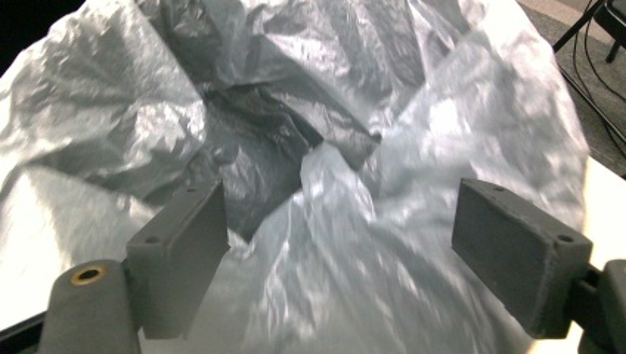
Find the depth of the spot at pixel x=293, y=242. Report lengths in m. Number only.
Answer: 0.171
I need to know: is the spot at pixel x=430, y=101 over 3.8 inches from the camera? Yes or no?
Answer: yes
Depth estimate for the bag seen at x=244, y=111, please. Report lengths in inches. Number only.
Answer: 10.9
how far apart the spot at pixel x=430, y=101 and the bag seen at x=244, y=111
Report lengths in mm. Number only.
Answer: 163
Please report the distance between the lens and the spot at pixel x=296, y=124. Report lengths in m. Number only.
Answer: 0.281
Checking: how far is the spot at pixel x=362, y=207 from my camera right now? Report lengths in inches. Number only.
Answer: 6.2
